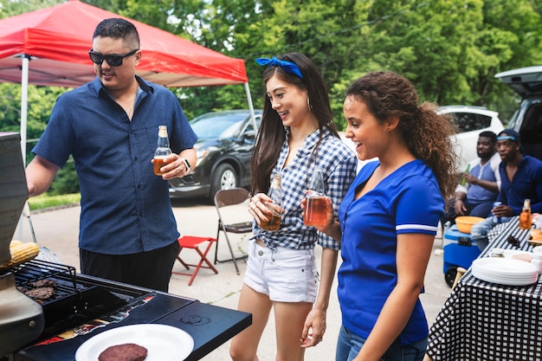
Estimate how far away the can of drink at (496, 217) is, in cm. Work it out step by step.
Edge pixels: (496, 201), (496, 224)
Physical size ≈ 26.3 cm
Apparent size = 224 - 201 = 23 px
Focal length ≈ 460 px
Depth = focal length * physical size / apparent size = 460 * 26.3 / 23 = 526.0 cm
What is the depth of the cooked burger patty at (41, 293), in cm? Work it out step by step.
Edge pixels: (25, 294), (54, 290)
Physical size ≈ 10.3 cm
Apparent size = sqrt((54 - 25)^2 + (294 - 290)^2) = 29 px
Depth = focal length * physical size / apparent size = 460 * 10.3 / 29 = 163.4 cm
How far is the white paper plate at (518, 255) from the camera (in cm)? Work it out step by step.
Edge pixels: (503, 252), (532, 257)
Physical size ≈ 20.5 cm
Apparent size = sqrt((532 - 503)^2 + (257 - 252)^2) = 29 px
Depth = focal length * physical size / apparent size = 460 * 20.5 / 29 = 325.2 cm
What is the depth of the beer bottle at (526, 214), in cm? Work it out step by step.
Edge pixels: (525, 199), (525, 229)
Physical size ≈ 28.1 cm
Apparent size = 229 - 199 = 30 px
Depth = focal length * physical size / apparent size = 460 * 28.1 / 30 = 430.9 cm
